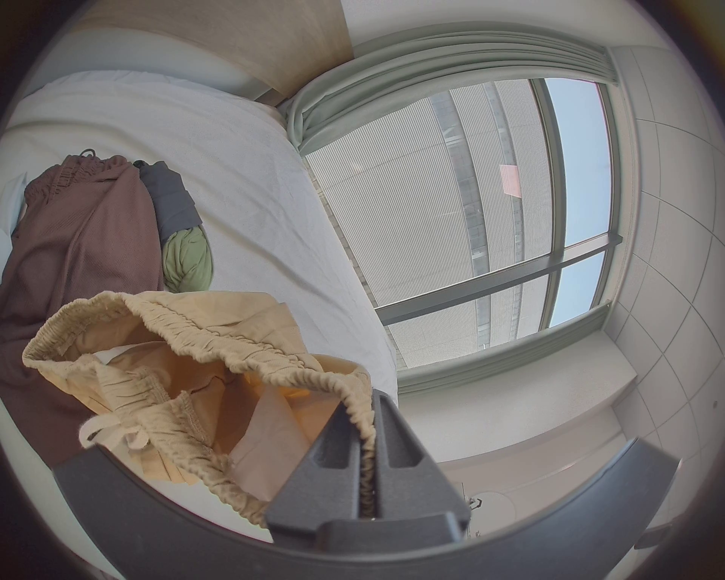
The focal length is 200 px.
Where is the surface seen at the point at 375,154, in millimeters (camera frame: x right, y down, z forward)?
(76, -790, 1001)

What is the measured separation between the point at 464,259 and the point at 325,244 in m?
1.03

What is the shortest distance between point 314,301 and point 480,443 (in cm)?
203.3

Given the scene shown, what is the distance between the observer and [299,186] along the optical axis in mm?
818

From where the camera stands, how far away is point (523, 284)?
1.37 meters

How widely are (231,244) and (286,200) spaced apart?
373 mm

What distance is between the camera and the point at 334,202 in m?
1.18

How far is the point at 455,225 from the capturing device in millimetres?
1227

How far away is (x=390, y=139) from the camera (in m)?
0.95

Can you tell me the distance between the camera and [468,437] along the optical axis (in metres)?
1.47

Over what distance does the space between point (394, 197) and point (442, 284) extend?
2.514ft

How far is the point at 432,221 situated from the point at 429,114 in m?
0.67

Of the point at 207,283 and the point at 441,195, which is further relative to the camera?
the point at 441,195

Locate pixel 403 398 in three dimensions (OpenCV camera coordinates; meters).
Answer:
(0.463, 1.214, 2.002)

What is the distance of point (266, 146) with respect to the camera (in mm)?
609

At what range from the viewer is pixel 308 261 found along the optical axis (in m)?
0.72

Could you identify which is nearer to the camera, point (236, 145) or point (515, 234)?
point (236, 145)

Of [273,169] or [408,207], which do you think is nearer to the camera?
[273,169]

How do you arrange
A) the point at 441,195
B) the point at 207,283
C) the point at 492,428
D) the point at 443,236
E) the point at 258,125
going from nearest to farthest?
the point at 207,283 < the point at 258,125 < the point at 441,195 < the point at 443,236 < the point at 492,428

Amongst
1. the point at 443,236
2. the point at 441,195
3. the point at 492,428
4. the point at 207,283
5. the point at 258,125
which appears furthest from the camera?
the point at 492,428

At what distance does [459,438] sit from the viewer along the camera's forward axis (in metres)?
1.49

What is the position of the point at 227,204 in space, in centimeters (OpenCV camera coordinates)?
(-32.5, -20.6, 39.2)

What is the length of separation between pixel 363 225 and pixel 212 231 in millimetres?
1021
